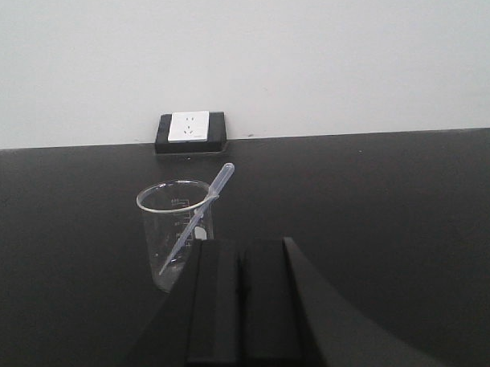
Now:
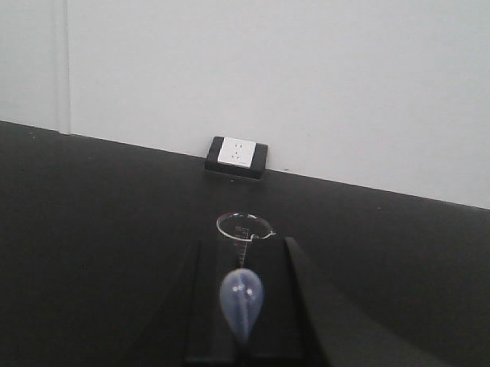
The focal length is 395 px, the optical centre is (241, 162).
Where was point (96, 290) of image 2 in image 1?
[2, 319]
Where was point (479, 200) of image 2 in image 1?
[469, 120]
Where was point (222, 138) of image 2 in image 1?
[169, 115]
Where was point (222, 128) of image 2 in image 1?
[170, 106]
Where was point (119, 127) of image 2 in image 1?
[51, 130]
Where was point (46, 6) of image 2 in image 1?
out of view
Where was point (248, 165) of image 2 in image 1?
[205, 138]
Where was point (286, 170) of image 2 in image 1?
[250, 136]
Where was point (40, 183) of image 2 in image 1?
out of view
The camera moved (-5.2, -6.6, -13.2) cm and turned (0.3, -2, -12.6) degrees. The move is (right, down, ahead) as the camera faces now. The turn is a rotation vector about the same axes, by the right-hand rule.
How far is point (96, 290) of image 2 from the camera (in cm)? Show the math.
Match in image 1: (2, 319)
Lens distortion: small
Corrected for the turn = (2, 319) rotated by (-0.3, 2, 12.6) degrees = (-8, 265)
Disparity in x = -8 - 96 = -104 px
Pixels from centre = -8 - 241 = -249 px
Depth = (focal length · move right - pixels from centre · move ahead) / disparity = (395 · (-5.2) - (-249) · (-13.2)) / (-104) = (-2054 - 3286.8) / (-104) = -5340.8 / (-104) = 51.4 cm
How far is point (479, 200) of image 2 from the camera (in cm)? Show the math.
Match in image 1: (469, 120)
Lens distortion: small
Corrected for the turn = (469, 120) rotated by (-0.3, 2, 12.6) degrees = (491, 175)
Disparity in y = 175 - 200 = -25 px
Pixels from centre = 175 - 162 = 13 px
Depth = (focal length · move down - pixels from centre · move ahead) / disparity = (395 · (-6.6) - 13 · (-13.2)) / (-25) = (-2607 - (-171.6)) / (-25) = -2435.4 / (-25) = 97.4 cm
